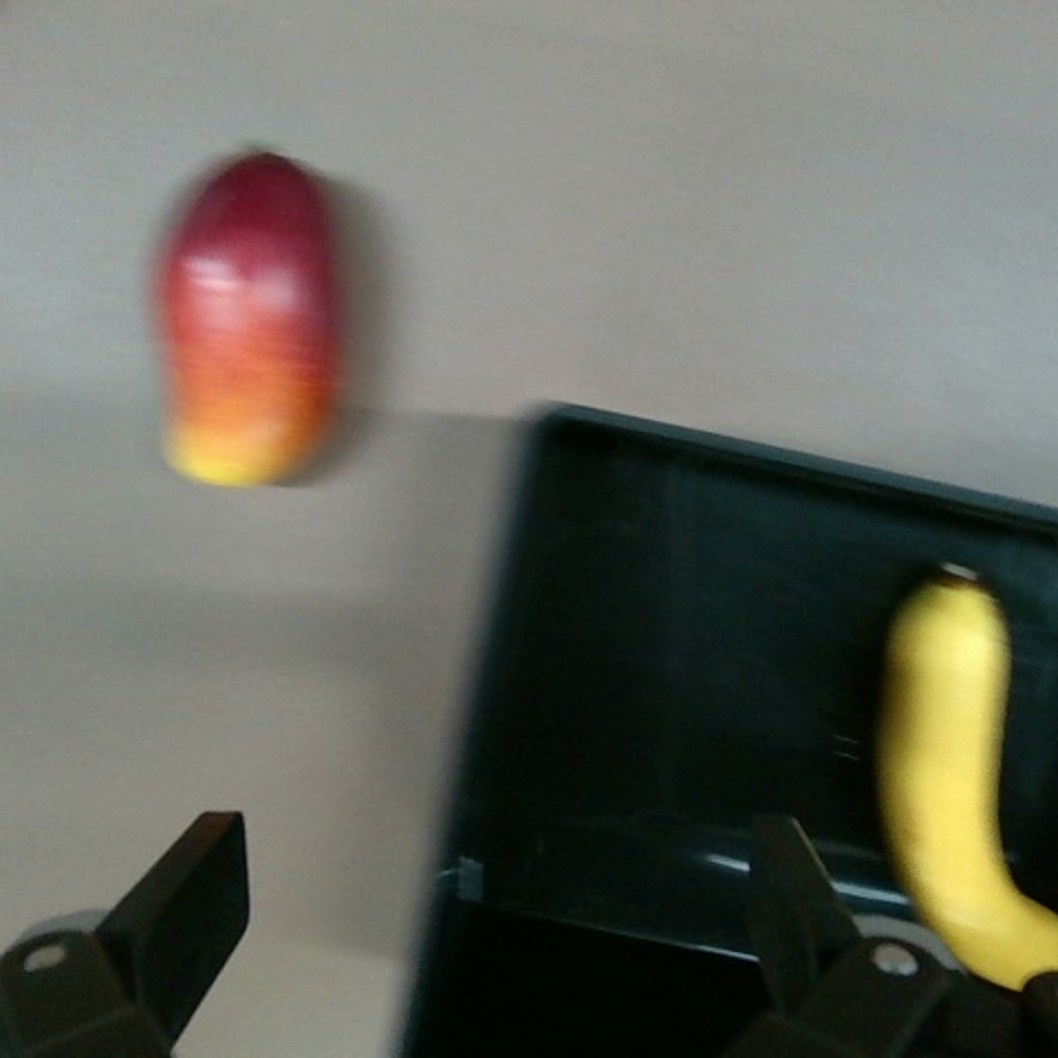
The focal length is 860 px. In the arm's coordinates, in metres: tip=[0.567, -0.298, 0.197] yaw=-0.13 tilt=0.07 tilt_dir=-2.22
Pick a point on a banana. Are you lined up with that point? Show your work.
Banana: pixel (948, 644)
Where the gripper would land: (544, 613)
Offset right in the image ~ 0.156 m
Offset up in the image ~ -0.006 m
Image right, in the arm's axes = (cos(yaw), sin(yaw)) = (cos(-0.13), sin(-0.13)) = (0.992, -0.130)
Image up, in the arm's axes = (-sin(yaw), cos(yaw)) = (0.130, 0.992)
Move = offset right * image right + offset up * image up = 0.156 * (0.992, -0.130) + (-0.006) * (0.130, 0.992) = (0.154, -0.026) m
Goal = tip + move = (0.567, -0.298) + (0.154, -0.026) = (0.721, -0.324) m
Distance to move = sqrt(0.154**2 + (-0.026)**2) = 0.156 m
Lined up (within 0.02 m)? 0.156 >= 0.02, so no
